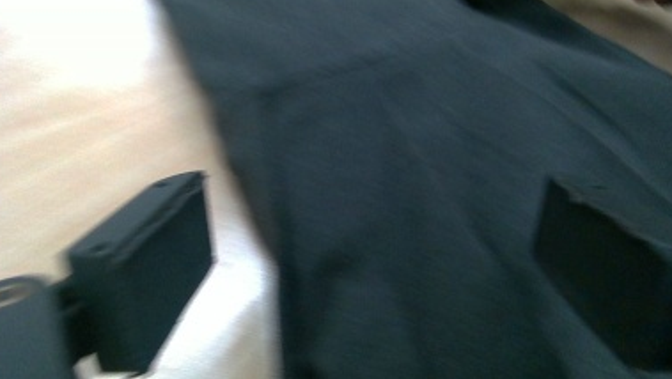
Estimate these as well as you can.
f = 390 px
The distance between the lens and the skirt at (435, 162) is 7 inches.
The distance of the surface at (272, 186) from the surface at (378, 277) is about 2 inches.
The surface at (424, 68) sits 8 inches from the camera.
Between the surface at (272, 186) and the surface at (351, 301), the one closer to the camera is the surface at (351, 301).
The photo places the surface at (153, 374) at a depth of 5 inches.
The skirt at (435, 162) and the surface at (376, 294) are 3 inches apart.
Of the surface at (376, 294) and the surface at (137, 46), the one sitting further away is the surface at (137, 46).
